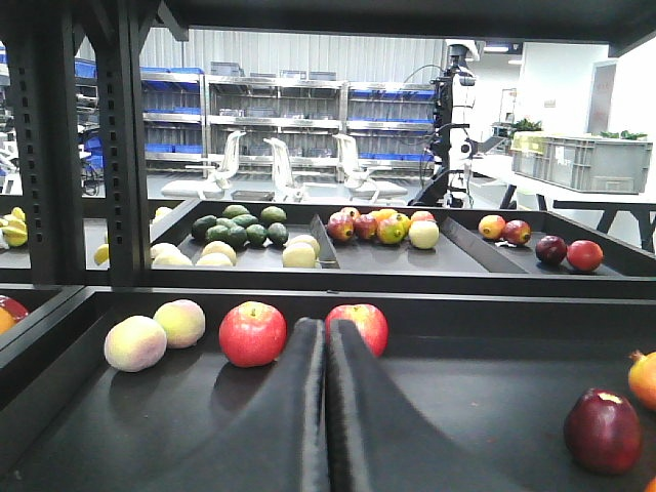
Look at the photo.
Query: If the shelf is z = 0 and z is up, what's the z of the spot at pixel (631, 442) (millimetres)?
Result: Its height is 57 mm.
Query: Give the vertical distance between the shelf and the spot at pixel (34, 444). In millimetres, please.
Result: Its height is 0 mm.
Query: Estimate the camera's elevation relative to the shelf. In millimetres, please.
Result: The camera is at 386 mm.
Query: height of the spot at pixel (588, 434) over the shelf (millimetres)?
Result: It's 55 mm up.
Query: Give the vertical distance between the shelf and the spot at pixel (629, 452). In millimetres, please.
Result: Its height is 48 mm.
